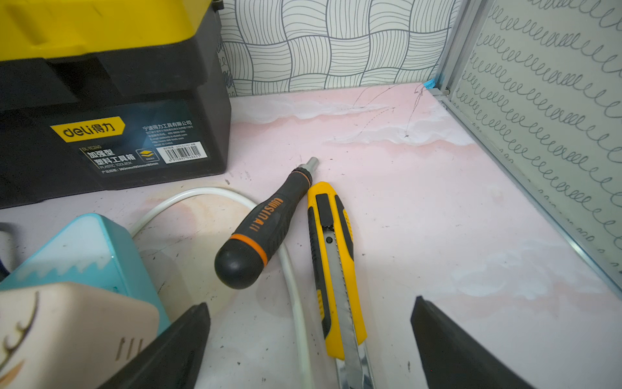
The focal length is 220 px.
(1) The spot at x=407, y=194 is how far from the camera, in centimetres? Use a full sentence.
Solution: Looking through the camera, the spot at x=407, y=194 is about 22.7 cm away.
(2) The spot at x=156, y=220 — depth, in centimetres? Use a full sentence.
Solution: From where the picture was taken, the spot at x=156, y=220 is about 21.8 cm away.
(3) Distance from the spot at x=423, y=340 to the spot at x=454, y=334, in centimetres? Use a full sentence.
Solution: The direct distance between the spot at x=454, y=334 and the spot at x=423, y=340 works out to 1.6 cm.
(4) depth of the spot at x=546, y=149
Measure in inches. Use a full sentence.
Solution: Measured from the camera, the spot at x=546, y=149 is 10.6 in away.
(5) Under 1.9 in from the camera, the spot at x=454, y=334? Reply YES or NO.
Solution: NO
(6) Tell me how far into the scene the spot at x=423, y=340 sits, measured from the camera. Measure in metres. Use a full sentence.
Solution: The camera is separated from the spot at x=423, y=340 by 0.085 m.
